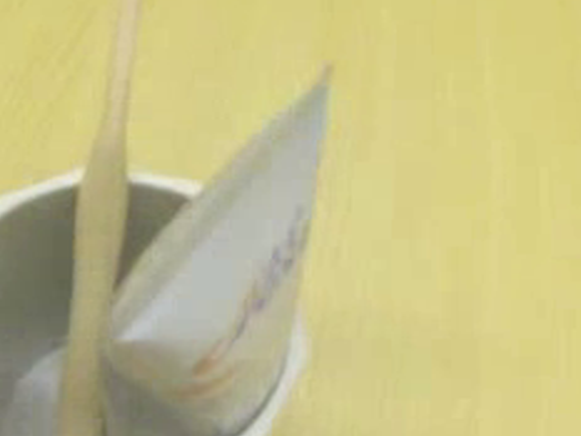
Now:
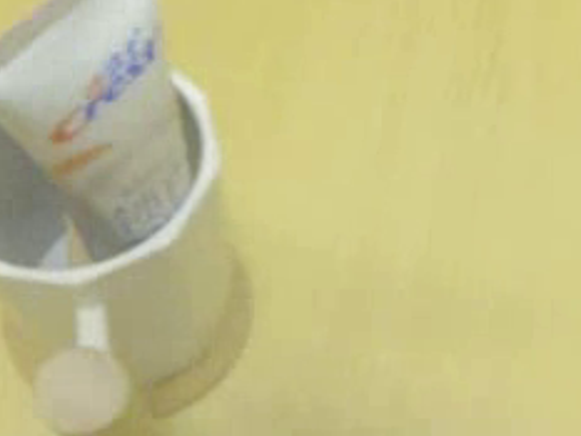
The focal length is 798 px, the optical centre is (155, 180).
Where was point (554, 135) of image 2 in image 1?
[140, 94]
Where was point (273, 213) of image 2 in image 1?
out of view
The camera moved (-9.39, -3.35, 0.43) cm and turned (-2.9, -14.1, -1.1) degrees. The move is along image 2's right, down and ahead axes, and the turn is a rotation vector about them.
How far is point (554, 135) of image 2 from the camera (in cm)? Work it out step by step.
Same point in image 1: (140, 94)
Lens distortion: too large to triangulate
Depth ≈ 30.3 cm
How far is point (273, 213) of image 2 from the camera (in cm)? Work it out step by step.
Same point in image 1: out of view, so can't triangulate
Depth ≈ 30.3 cm
